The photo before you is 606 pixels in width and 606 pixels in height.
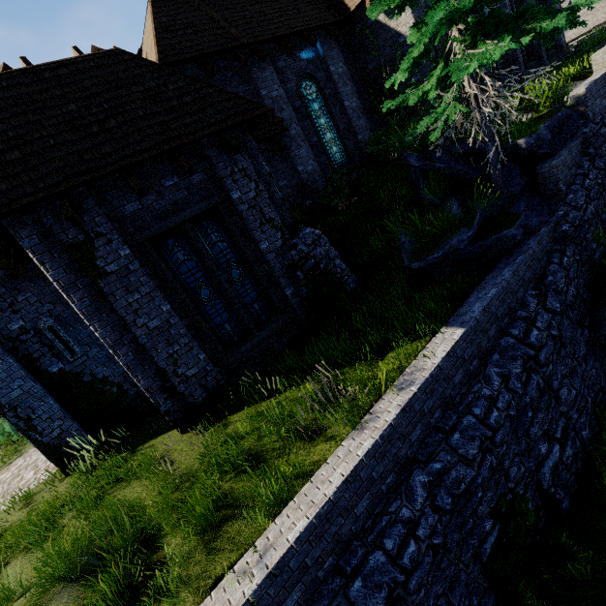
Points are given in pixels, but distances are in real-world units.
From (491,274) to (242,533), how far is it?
7453mm

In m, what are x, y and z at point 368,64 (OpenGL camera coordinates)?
(2.99, 10.94, -14.15)

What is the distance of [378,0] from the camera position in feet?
24.6

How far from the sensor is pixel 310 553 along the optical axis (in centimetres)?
432

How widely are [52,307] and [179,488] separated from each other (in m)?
6.34

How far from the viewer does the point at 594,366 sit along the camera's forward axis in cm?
796

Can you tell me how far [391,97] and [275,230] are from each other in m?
10.4

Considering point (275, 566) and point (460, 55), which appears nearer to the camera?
point (275, 566)

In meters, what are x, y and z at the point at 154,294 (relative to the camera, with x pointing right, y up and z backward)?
(-3.44, 0.20, -7.15)

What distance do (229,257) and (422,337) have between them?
526 cm

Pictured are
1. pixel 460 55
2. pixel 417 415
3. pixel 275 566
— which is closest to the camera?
pixel 275 566

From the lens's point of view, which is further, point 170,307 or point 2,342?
point 2,342

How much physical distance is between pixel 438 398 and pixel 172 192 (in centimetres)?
742

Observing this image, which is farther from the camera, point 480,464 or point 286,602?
point 480,464

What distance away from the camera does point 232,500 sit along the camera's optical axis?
5228mm

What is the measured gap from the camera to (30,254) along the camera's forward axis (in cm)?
617

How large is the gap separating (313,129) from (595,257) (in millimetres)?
10847

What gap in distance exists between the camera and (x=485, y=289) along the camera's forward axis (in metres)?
7.07

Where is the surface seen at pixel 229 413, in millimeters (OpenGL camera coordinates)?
(-1791, -2710, -7595)

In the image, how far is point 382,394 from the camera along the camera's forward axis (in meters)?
5.78

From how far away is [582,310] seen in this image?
26.6ft

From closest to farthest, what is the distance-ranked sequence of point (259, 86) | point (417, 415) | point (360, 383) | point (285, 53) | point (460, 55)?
point (417, 415) → point (360, 383) → point (460, 55) → point (259, 86) → point (285, 53)

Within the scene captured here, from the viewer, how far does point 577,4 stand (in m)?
6.12
